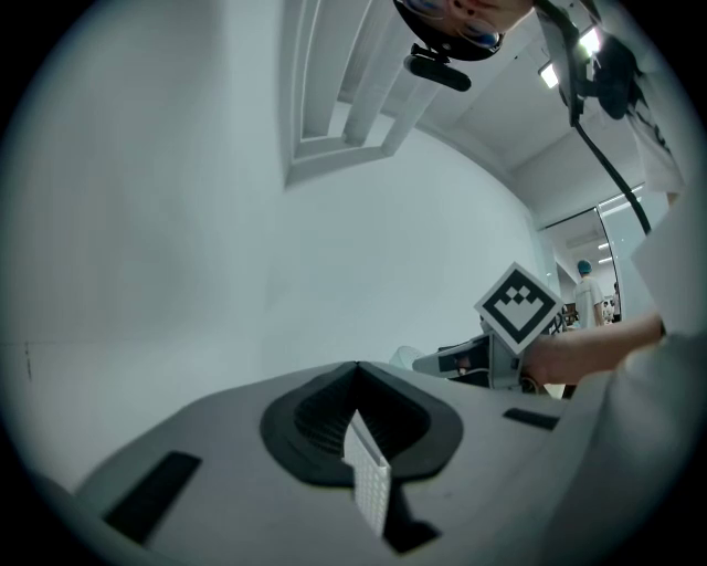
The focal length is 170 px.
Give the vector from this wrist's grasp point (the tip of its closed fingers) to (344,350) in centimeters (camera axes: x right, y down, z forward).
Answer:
(-4.8, 20.0, 47.5)

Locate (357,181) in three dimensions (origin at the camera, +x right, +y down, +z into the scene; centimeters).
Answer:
(1.2, -48.4, 73.3)

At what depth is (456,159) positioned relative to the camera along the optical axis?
110.8 centimetres

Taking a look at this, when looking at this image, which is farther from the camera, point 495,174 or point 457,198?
point 495,174

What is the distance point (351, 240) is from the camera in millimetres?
670

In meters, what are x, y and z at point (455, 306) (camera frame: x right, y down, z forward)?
(0.520, 0.128, 0.780)

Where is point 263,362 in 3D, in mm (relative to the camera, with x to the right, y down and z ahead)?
(-311, 273, 494)

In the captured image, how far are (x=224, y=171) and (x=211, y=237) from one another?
4.45 inches

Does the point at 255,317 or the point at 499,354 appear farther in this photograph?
the point at 255,317

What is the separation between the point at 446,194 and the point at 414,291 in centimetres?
73.0

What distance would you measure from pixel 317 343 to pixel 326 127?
3.435 feet

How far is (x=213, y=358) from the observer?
223 mm

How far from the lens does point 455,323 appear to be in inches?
30.04

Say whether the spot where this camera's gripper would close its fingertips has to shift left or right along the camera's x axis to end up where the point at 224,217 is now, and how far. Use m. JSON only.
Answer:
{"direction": "left", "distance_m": 0.238}

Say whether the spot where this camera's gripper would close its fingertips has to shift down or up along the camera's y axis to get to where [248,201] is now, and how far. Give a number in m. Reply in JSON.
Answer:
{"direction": "up", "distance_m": 0.239}

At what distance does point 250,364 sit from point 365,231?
64.9 cm

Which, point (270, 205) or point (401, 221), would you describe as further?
point (401, 221)

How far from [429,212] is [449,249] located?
0.229 metres

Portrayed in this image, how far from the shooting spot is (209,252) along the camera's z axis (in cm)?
21.1

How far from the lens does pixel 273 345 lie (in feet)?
1.692

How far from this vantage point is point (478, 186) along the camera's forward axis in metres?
1.128

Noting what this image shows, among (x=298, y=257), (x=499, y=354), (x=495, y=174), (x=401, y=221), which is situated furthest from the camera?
(x=495, y=174)

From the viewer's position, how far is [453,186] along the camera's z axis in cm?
98.2

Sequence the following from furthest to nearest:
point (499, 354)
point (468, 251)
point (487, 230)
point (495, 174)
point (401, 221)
point (495, 174), point (487, 230), point (468, 251), point (401, 221), point (499, 354)

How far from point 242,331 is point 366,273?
471mm

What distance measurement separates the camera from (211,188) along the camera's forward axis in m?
0.183

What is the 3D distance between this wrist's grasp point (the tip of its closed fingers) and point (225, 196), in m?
0.332
